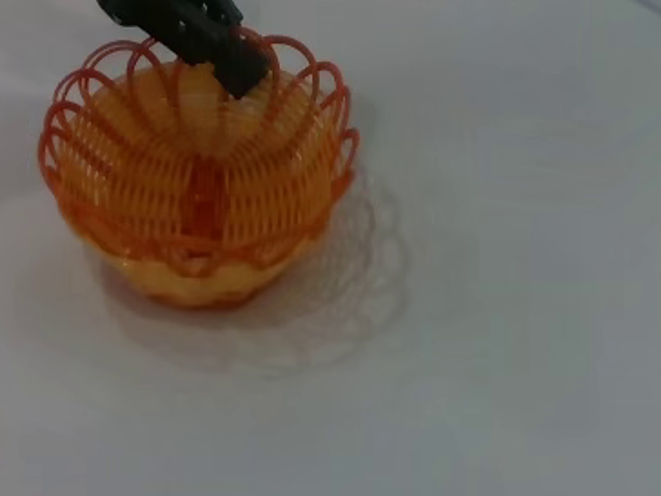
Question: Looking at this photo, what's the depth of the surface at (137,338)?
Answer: About 0.391 metres.

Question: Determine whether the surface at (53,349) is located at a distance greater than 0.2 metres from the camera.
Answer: Yep.

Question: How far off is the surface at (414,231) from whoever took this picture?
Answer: About 0.451 metres.

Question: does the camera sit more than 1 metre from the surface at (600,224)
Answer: Nope.

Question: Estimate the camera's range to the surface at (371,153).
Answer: About 0.510 metres.

